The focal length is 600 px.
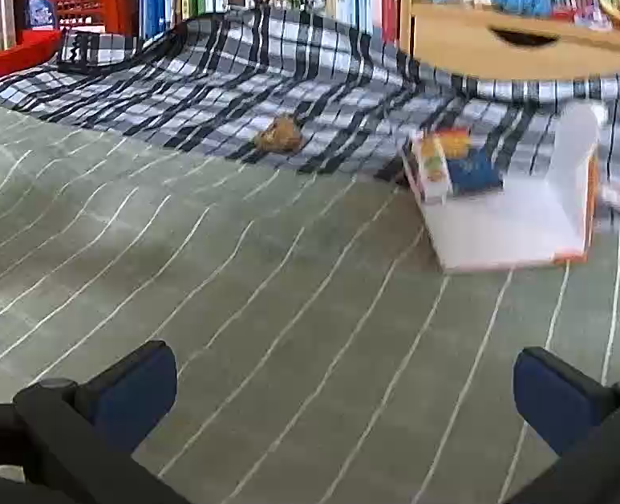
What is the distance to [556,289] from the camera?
0.960 feet

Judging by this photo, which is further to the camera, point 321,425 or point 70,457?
point 321,425

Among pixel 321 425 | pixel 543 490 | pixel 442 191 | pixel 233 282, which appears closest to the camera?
pixel 543 490

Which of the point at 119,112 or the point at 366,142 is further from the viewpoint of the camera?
the point at 119,112

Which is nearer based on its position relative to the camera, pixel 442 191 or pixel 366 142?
pixel 442 191

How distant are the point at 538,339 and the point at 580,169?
0.104 metres

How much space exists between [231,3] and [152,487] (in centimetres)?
70.9

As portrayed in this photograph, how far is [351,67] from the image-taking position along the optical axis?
62.0cm

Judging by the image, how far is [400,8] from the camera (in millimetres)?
579

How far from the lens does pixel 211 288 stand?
0.313 metres

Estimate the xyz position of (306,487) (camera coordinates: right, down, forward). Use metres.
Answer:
(-0.002, 0.087, 0.208)

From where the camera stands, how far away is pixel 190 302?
1.001 feet

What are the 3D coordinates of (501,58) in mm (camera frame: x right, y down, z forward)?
(187, -188, 543)

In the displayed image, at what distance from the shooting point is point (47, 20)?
76.3 centimetres

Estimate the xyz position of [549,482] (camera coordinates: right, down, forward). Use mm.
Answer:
(28, 28, 64)

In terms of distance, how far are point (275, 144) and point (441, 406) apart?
27.9 centimetres

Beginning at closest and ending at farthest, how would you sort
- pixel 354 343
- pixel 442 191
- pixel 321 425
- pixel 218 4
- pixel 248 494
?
pixel 248 494
pixel 321 425
pixel 354 343
pixel 442 191
pixel 218 4

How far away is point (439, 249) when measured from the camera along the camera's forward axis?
1.068 ft

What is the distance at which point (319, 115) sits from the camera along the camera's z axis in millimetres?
530

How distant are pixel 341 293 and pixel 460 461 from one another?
11.7cm

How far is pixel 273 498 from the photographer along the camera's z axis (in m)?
0.205

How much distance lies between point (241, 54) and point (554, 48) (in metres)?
0.347

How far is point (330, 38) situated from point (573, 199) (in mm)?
373
